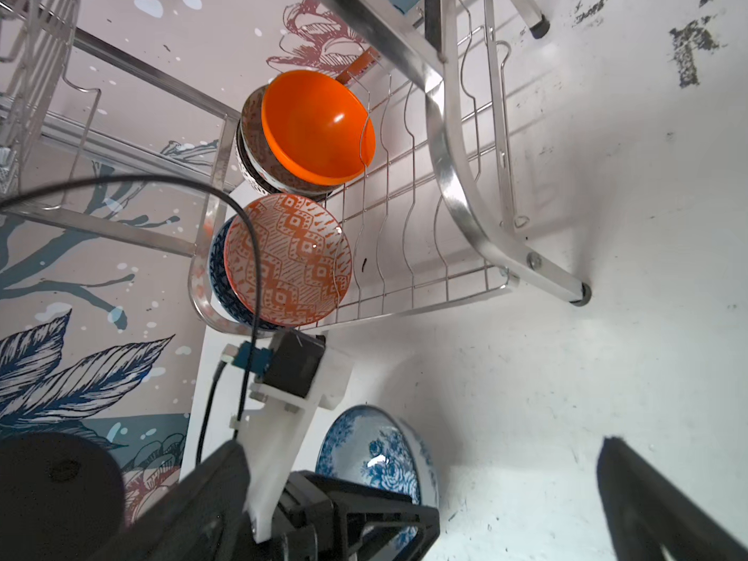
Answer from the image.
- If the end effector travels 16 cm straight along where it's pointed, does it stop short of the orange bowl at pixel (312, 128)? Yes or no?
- yes
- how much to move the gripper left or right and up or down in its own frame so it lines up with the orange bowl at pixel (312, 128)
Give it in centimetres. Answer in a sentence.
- To center the orange bowl at pixel (312, 128) on the tool axis, the gripper moves 10.8 cm left and 3.1 cm up.
